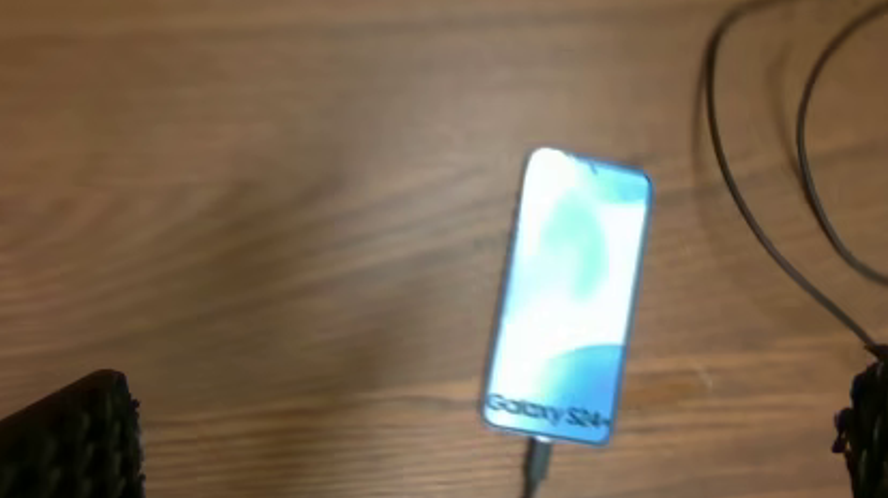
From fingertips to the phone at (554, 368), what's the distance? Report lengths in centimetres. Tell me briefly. Around 31.1 centimeters, I'd say.
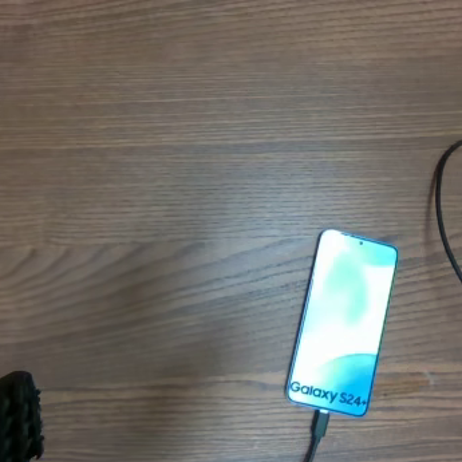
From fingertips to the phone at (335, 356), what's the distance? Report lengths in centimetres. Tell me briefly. Around 31.2 centimeters, I'd say.
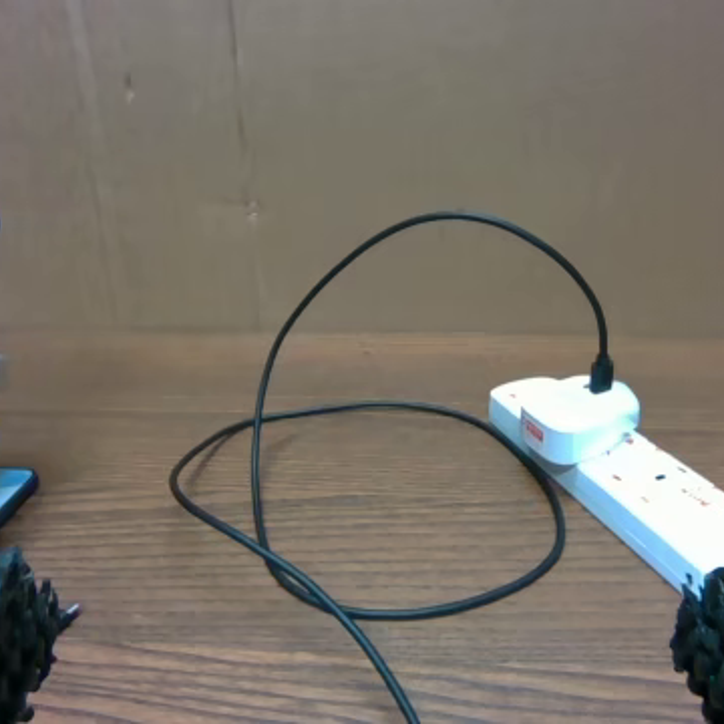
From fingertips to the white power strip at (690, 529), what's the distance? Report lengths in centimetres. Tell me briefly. Around 29.1 centimeters, I'd say.
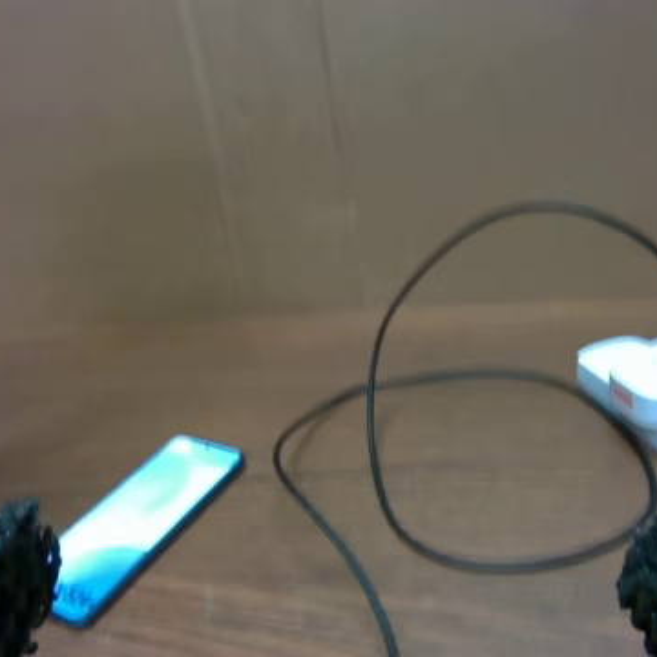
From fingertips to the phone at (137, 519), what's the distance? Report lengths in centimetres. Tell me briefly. Around 35.7 centimeters, I'd say.
